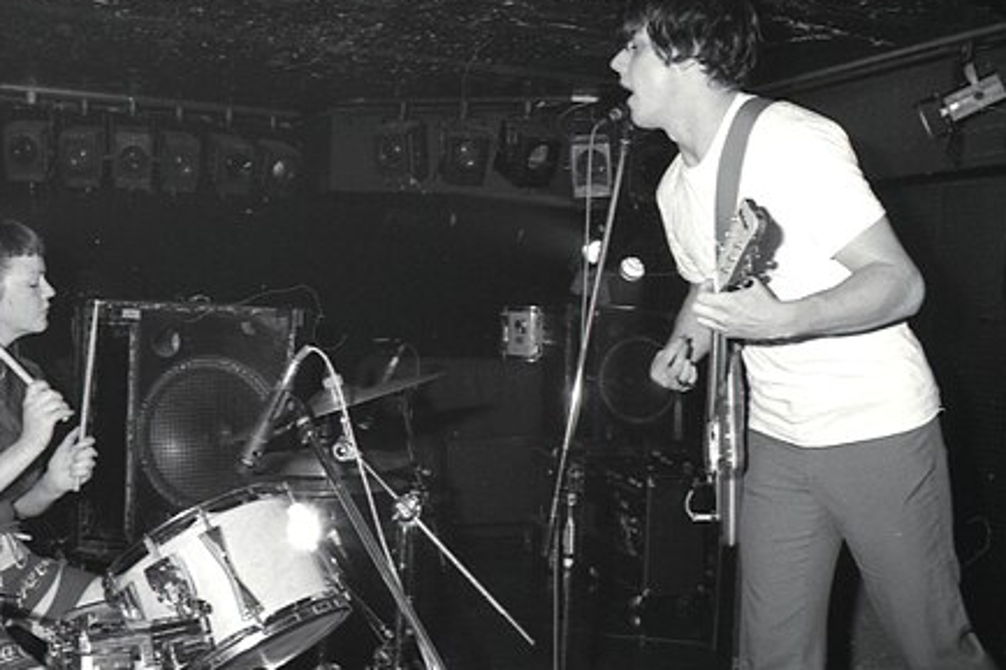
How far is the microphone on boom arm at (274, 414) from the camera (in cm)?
256.4
